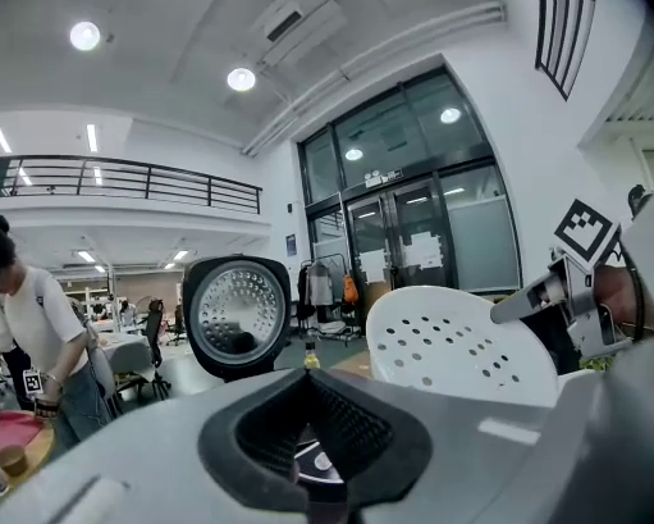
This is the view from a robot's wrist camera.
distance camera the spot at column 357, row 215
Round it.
3.48 m.
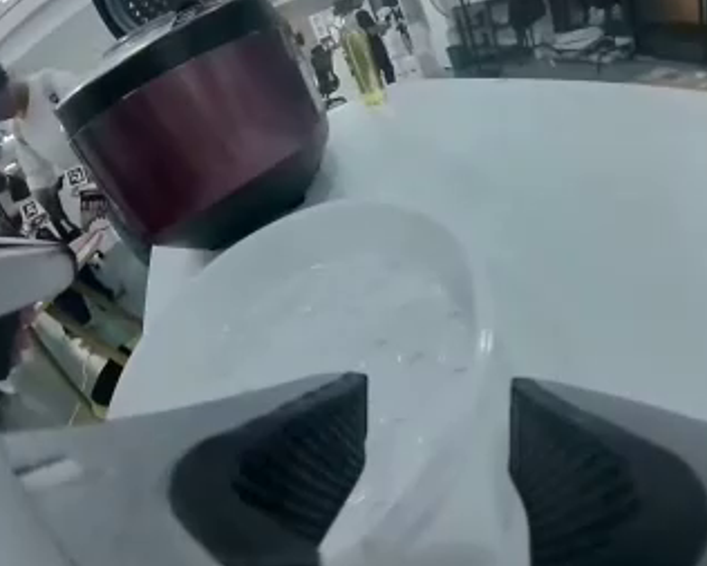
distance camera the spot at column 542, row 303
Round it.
0.17 m.
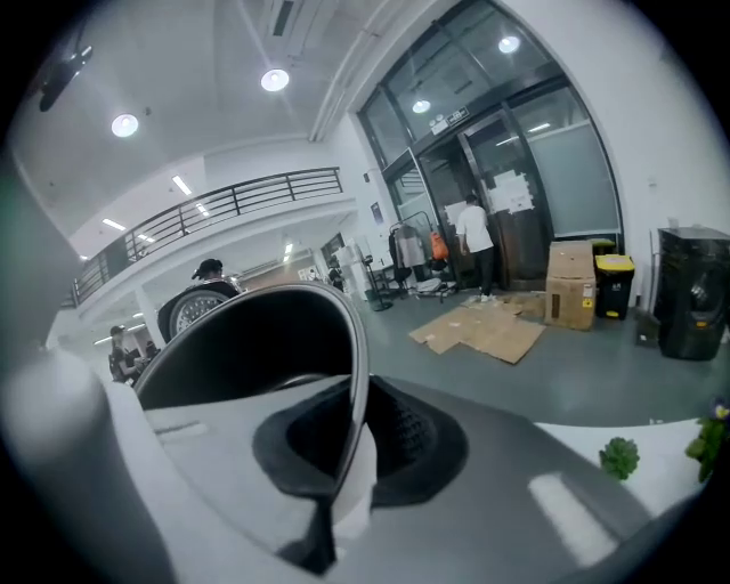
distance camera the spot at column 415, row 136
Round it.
2.38 m.
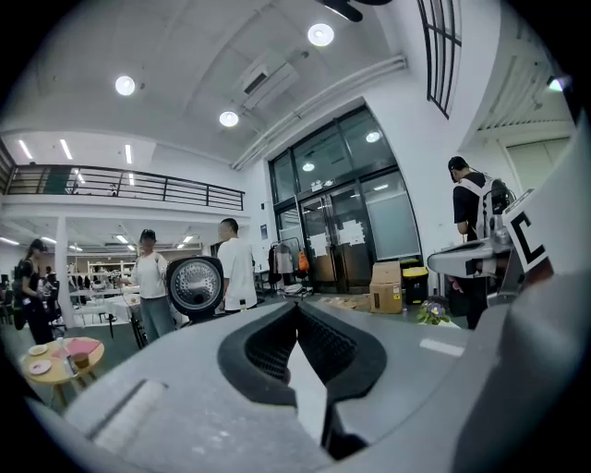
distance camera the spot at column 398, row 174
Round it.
2.34 m.
